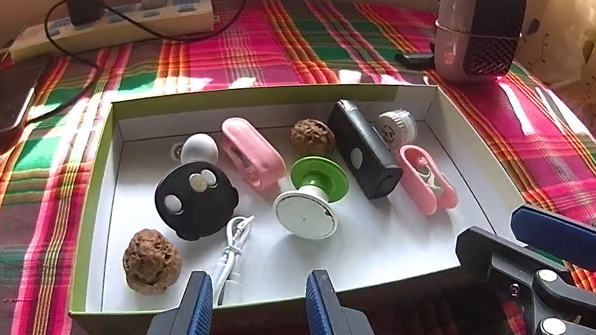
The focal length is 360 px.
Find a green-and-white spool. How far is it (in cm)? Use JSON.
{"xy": [311, 197], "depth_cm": 17.0}
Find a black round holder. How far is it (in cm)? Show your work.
Location: (196, 201)
Opposite edges: (174, 169), (218, 231)
Size in pixels = sqrt((218 - 174)^2 + (231 - 169)^2) = 76 px
Physical size: about 4.0 cm
Depth = focal length * physical size / size in pixels = 360 * 4.0 / 76 = 18.9 cm
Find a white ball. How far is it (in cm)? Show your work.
Location: (199, 148)
Opposite edges: (181, 148), (218, 148)
Size in pixels = 218 - 181 = 37 px
Physical size: about 2.2 cm
Depth = focal length * physical size / size in pixels = 360 * 2.2 / 37 = 21.4 cm
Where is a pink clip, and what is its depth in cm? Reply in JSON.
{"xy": [426, 180], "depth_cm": 20.8}
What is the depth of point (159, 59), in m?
0.326
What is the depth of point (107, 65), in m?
0.328
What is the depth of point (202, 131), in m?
0.244
